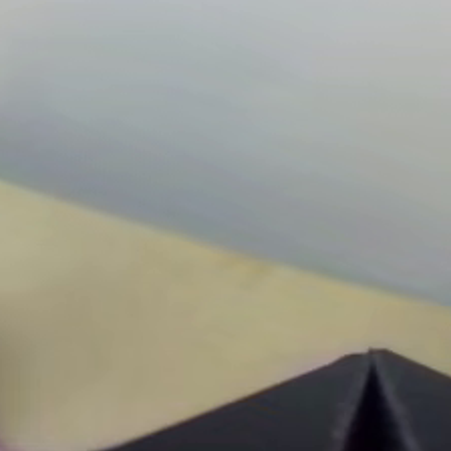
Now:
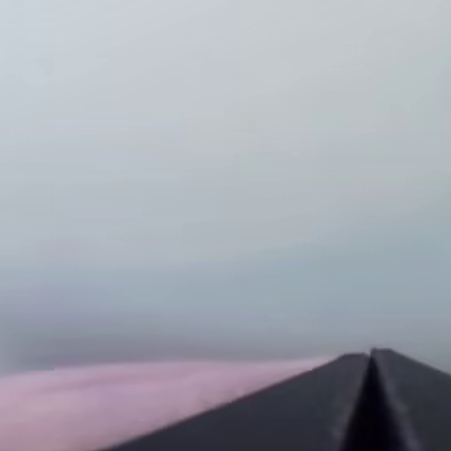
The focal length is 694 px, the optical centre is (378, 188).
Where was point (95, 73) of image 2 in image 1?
out of view
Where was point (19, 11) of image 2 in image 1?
out of view
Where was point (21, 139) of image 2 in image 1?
out of view
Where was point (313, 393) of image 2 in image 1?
on the gripper
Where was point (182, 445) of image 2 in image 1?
on the gripper
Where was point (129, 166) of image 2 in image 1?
out of view
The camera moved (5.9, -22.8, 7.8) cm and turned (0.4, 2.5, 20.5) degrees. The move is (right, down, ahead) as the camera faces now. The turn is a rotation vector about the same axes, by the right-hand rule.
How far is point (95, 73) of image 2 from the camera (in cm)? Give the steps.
Same point in image 1: out of view, so can't triangulate
Estimated depth ≈ 33.6 cm
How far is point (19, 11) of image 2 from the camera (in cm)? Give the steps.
Same point in image 1: out of view, so can't triangulate
Estimated depth ≈ 31.9 cm
